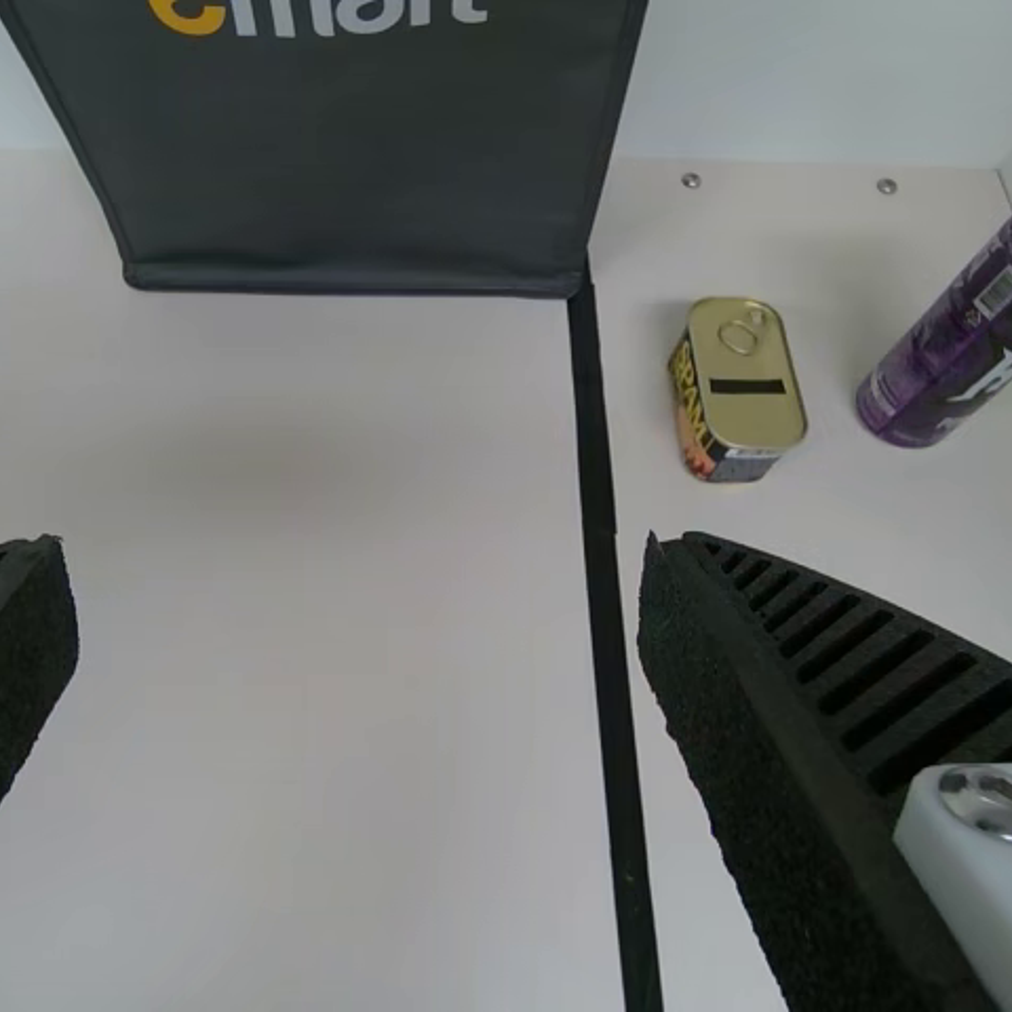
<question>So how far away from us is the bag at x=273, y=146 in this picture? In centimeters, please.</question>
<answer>44.8 centimeters.</answer>
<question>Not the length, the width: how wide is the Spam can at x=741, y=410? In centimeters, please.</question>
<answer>6.5 centimeters.</answer>
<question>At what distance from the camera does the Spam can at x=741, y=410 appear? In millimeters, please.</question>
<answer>458 millimeters.</answer>
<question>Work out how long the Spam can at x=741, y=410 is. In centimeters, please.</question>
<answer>11.0 centimeters.</answer>
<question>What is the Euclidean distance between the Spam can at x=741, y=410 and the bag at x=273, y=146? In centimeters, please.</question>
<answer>29.4 centimeters.</answer>
